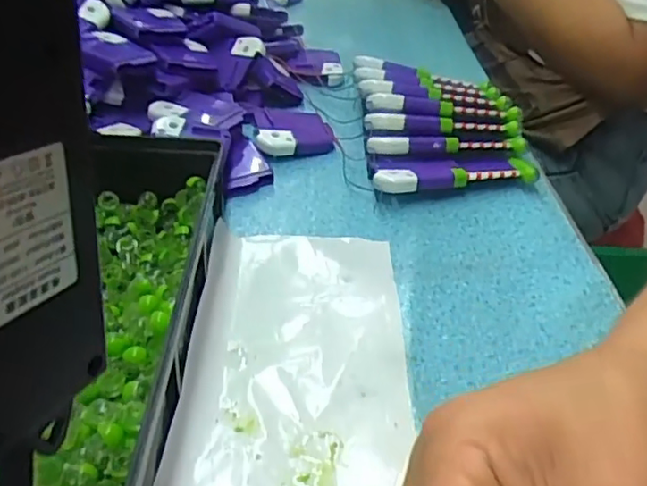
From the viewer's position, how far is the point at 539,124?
2.559 feet

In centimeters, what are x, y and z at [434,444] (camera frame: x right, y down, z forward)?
(3.2, 5.8, 17.9)

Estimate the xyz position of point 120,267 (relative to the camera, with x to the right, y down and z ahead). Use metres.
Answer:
(-0.119, 0.014, 0.365)

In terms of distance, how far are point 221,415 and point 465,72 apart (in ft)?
2.192

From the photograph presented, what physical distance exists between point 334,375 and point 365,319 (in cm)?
4.1

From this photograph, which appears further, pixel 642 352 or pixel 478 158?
pixel 478 158

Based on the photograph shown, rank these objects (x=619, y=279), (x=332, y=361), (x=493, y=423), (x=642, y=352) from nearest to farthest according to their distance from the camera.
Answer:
1. (x=493, y=423)
2. (x=642, y=352)
3. (x=332, y=361)
4. (x=619, y=279)

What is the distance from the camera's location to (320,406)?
1.004 feet

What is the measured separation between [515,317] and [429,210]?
10.6cm

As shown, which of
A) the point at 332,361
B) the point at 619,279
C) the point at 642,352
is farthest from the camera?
the point at 619,279

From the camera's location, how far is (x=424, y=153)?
0.450 metres

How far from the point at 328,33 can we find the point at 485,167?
17.50 inches

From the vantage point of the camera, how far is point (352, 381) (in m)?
0.317

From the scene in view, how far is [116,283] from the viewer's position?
35.7cm

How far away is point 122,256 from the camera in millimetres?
375

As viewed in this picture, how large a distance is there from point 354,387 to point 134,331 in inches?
4.39

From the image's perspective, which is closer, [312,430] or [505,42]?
[312,430]

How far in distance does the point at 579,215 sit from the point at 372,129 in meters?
0.452

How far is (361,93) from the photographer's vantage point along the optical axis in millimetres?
500

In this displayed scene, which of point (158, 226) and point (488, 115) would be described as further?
point (488, 115)

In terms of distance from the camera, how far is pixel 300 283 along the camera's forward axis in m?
0.374

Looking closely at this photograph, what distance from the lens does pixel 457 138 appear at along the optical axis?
1.518 ft

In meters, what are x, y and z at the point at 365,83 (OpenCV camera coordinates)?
(0.033, -0.127, 0.498)
